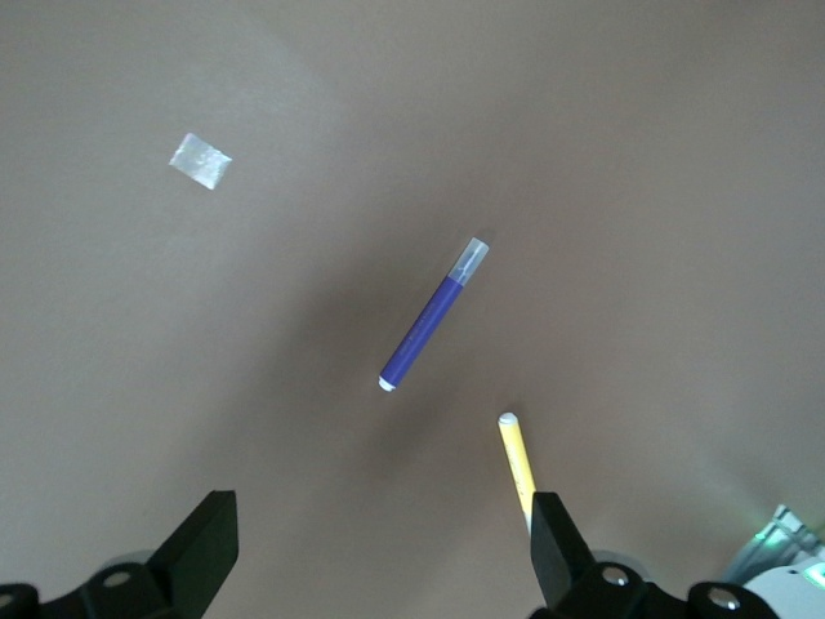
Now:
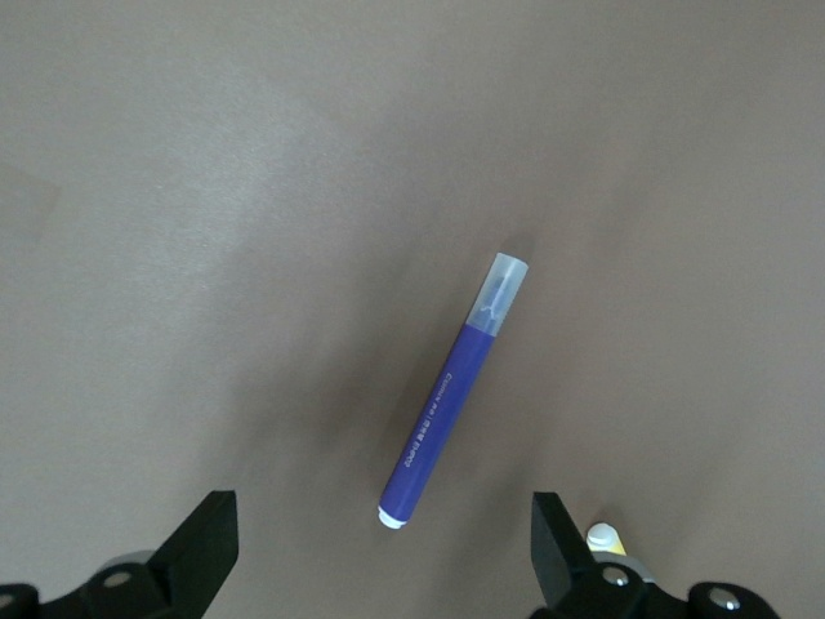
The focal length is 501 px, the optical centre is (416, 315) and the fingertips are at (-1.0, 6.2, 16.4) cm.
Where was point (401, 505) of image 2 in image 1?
[394, 376]
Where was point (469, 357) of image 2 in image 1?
[447, 296]
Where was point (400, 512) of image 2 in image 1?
[392, 380]
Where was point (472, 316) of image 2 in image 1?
[452, 272]
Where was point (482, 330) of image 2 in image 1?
[457, 281]
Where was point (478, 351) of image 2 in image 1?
[453, 293]
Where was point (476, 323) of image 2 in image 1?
[454, 276]
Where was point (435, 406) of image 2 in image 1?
[422, 321]
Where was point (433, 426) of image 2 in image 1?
[420, 333]
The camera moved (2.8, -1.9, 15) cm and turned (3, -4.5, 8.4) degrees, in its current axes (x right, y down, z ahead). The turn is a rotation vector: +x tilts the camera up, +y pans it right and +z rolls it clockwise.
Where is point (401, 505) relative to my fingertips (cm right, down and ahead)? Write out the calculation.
Same point in image 1: (394, 376)
Lens distortion: small
Without the rotation = (394, 376) rotated by (-3, 4.5, -8.4) degrees = (444, 402)
Parallax in y = 402 − 505 = -103 px
Pixels from centre = 402 − 315 = 87 px
Depth = (focal length × move down − pixels from centre × move ahead) ÷ parallax = (501 × (-1.9) − 87 × 15) ÷ (-103) = (-951.9 − 1305) ÷ (-103) = -2256.9 ÷ (-103) = 21.9 cm
Right of the camera = (x − centre x) × depth ÷ focal length = (401 − 416) × 21.9 ÷ 501 = -0.7 cm
Down from the camera = (y − centre y) × depth ÷ focal length = (505 − 315) × 21.9 ÷ 501 = 8.3 cm
Offset = (right, down, depth) − fingertips = (-0.7, 8.3, 21.9) − (-1.0, 6.2, 16.4) = (0.3, 2.1, 5.5) cm
Would closing now pinch that exact spot? no
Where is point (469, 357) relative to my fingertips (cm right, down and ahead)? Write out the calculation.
Same point in image 1: (447, 296)
Lens distortion: small
Without the rotation = (447, 296) rotated by (-3, 4.5, -8.4) degrees = (485, 315)
Parallax in y = 315 − 357 = -42 px
Pixels from centre = 315 − 315 = 0 px
Depth = (focal length × move down − pixels from centre × move ahead) ÷ parallax = (501 × (-1.9) − 0 × 15) ÷ (-42) = (-951.9 − 0) ÷ (-42) = -951.9 ÷ (-42) = 22.7 cm
Right of the camera = (x − centre x) × depth ÷ focal length = (469 − 416) × 22.7 ÷ 501 = 2.4 cm
Down from the camera = (y − centre y) × depth ÷ focal length = (357 − 315) × 22.7 ÷ 501 = 1.9 cm
Offset = (right, down, depth) − fingertips = (2.4, 1.9, 22.7) − (-1.0, 6.2, 16.4) = (3.4, -4.3, 6.3) cm
Would closing now pinch that exact spot? no
